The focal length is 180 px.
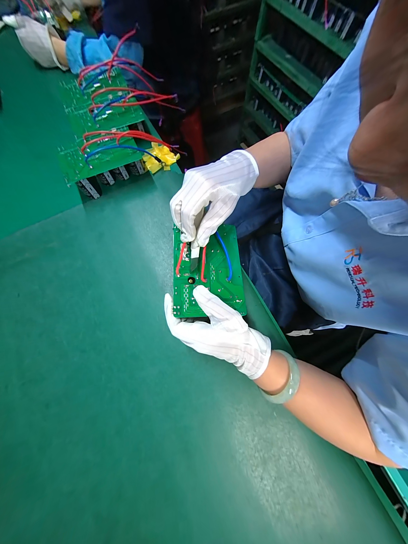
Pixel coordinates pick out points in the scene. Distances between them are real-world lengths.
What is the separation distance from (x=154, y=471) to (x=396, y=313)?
0.368 m

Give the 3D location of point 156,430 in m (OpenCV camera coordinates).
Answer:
(-0.072, 0.241, 0.268)

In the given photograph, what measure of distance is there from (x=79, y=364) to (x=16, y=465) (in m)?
0.149

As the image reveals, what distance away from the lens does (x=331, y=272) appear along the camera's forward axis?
0.805ft

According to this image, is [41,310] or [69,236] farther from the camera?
[69,236]

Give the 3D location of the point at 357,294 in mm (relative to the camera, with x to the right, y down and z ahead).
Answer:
(191, 28, 220)

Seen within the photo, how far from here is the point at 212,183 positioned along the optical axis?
22.0 centimetres

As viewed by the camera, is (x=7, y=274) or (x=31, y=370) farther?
(x=7, y=274)

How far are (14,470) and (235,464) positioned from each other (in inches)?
12.71

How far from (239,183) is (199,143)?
90.8cm

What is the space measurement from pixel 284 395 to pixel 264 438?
0.098 m

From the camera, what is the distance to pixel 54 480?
0.820 ft

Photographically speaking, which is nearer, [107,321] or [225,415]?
[225,415]

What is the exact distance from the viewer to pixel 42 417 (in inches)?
10.81

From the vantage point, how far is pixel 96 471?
252 millimetres

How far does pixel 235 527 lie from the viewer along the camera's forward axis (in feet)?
0.775

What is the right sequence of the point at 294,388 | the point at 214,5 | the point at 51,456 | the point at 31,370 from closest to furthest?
1. the point at 294,388
2. the point at 51,456
3. the point at 31,370
4. the point at 214,5

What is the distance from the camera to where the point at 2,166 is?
0.513 m

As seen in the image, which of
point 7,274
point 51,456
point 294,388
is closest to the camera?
point 294,388

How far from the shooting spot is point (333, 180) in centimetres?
23.0

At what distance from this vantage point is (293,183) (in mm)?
317

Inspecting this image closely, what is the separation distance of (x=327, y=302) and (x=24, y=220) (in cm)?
90.0

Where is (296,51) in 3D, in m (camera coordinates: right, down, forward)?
(0.383, -0.911, 0.728)
